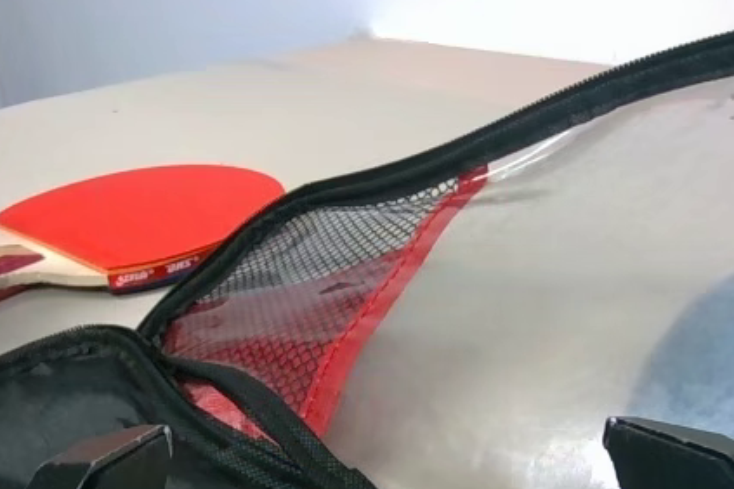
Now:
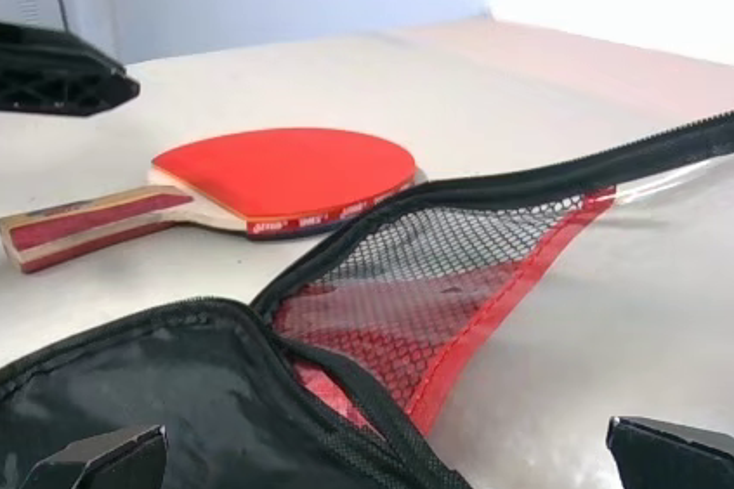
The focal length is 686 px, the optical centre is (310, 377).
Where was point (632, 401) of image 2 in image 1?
[523, 372]
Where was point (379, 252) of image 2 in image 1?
[266, 260]
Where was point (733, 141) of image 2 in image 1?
[589, 108]
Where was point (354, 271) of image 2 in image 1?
[242, 282]
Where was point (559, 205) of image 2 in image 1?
[435, 190]
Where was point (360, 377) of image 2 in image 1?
[251, 386]
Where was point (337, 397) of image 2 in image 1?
[229, 411]
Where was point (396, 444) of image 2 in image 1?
[292, 451]
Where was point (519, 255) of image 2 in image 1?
[400, 243]
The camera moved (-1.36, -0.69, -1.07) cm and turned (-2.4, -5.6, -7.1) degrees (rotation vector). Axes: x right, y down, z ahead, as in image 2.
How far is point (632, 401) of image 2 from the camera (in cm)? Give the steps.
Match in image 1: (523, 372)
Lens distortion: small
Without the rotation = (523, 372) rotated by (2.4, 5.6, 7.1) degrees = (600, 374)
Shift in x = 600 - 632 = -32 px
Pixels from centre = 600 - 310 = 290 px
Depth = (focal length * move right - pixels from centre * move ahead) / shift = (686 * (-1.36) - 290 * (-1.07)) / (-32) = (-932.96 - (-310.3)) / (-32) = -622.66 / (-32) = 19.5 cm
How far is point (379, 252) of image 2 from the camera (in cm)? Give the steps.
Match in image 1: (266, 260)
Lens distortion: small
Without the rotation = (266, 260) rotated by (2.4, 5.6, 7.1) degrees = (350, 230)
Shift in x = 350 - 379 = -29 px
Pixels from centre = 350 - 310 = 40 px
Depth = (focal length * move right - pixels from centre * move ahead) / shift = (686 * (-1.36) - 40 * (-1.07)) / (-29) = (-932.96 - (-42.8)) / (-29) = -890.16 / (-29) = 30.7 cm
